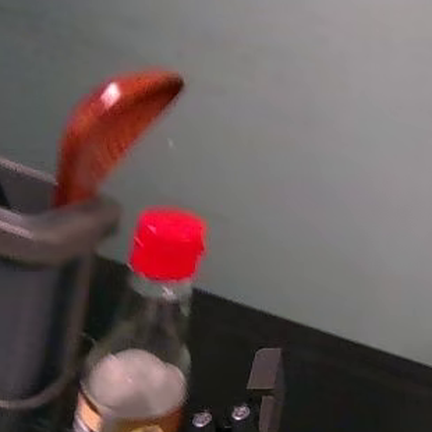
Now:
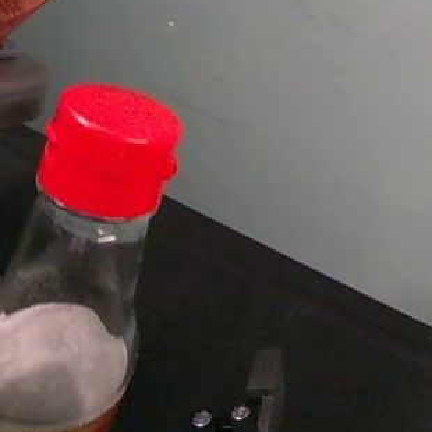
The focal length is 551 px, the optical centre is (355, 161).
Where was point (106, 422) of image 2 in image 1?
[175, 417]
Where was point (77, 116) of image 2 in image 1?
[149, 227]
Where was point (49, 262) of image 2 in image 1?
[136, 314]
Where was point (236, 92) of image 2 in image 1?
[233, 192]
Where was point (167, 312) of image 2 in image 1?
[200, 372]
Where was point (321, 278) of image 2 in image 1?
[319, 334]
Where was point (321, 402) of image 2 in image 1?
[326, 424]
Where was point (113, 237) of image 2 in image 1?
[172, 292]
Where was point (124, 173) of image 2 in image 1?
[176, 254]
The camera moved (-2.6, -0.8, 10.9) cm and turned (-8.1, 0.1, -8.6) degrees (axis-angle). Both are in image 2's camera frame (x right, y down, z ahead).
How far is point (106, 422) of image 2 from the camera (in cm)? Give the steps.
Match in image 1: (175, 417)
Lens distortion: small
Corrected for the turn = (175, 417) rotated by (8.1, -0.1, 8.6) degrees = (154, 300)
Disparity in y = 300 - 422 = -122 px
Pixels from centre = 300 - 161 = 139 px
Depth = (focal length * move down - pixels from centre * move ahead) / disparity = (551 * (-0.8) - 139 * 10.9) / (-122) = (-440.8 - 1515.1) / (-122) = -1955.9 / (-122) = 16.0 cm
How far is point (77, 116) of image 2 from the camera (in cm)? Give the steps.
Match in image 1: (149, 227)
Lens distortion: small
Corrected for the turn = (149, 227) rotated by (8.1, -0.1, 8.6) degrees = (147, 118)
Disparity in x = 147 - 77 = 70 px
Pixels from centre = 147 - 355 = -208 px
Depth = (focal length * move right - pixels from centre * move ahead) / disparity = (551 * (-2.6) - (-208) * 10.9) / 70 = (-1432.6 - (-2267.2)) / 70 = 834.6 / 70 = 11.9 cm
